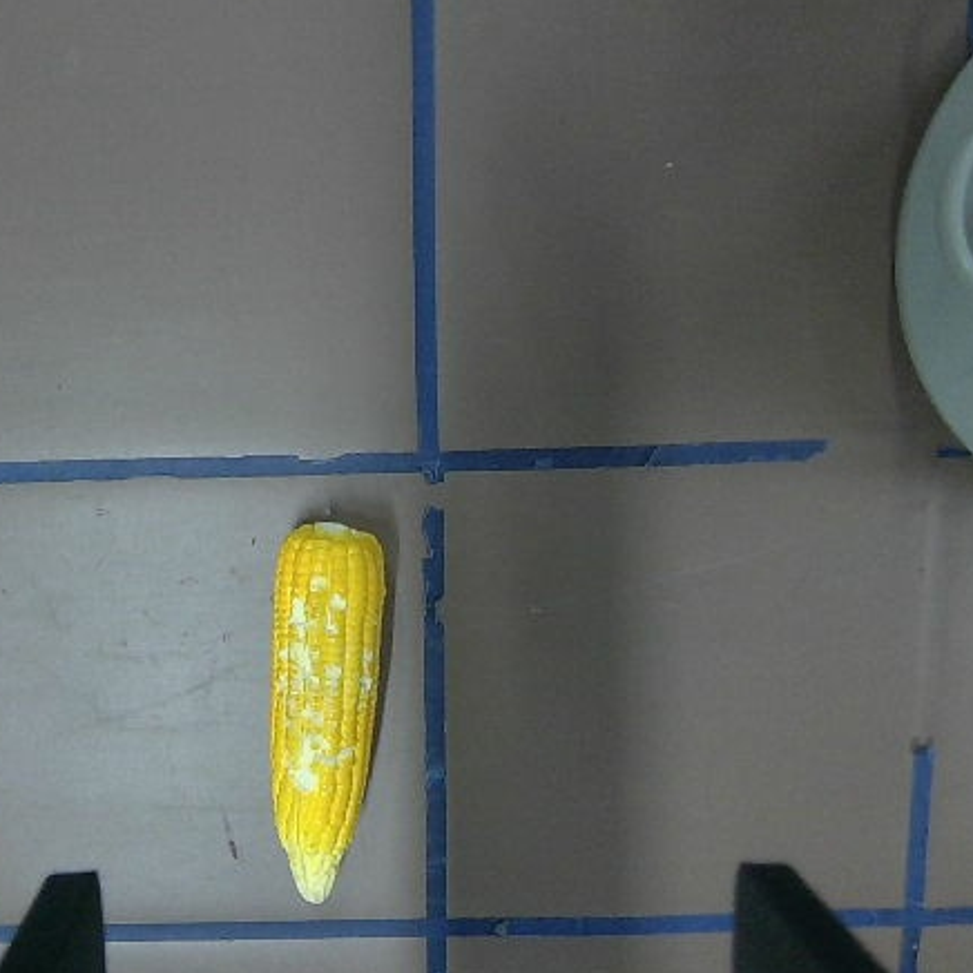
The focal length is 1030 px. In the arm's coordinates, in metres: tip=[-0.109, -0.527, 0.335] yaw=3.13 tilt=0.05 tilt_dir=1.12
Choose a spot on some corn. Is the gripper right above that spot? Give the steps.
Corn: pixel (331, 563)
Going straight down, the gripper lands at: (373, 544)
Offset right in the image ≈ -0.019 m
Offset up in the image ≈ -0.006 m
Image right, in the arm's axes = (cos(yaw), sin(yaw)) = (cos(3.13), sin(3.13)) = (-1.000, 0.012)
Image up, in the arm's axes = (-sin(yaw), cos(yaw)) = (-0.012, -1.000)
Move = offset right · image right + offset up · image up = -0.019 · (-1.000, 0.012) + (-0.006) · (-0.012, -1.000) = (0.019, 0.006) m
New position = tip + move = (-0.109, -0.527) + (0.019, 0.006) = (-0.090, -0.521) m
Distance to move = √(0.019² + 0.006²) = 0.01992 m
Lined up (within 0.02 m)? 0.01992 < 0.02, so yes
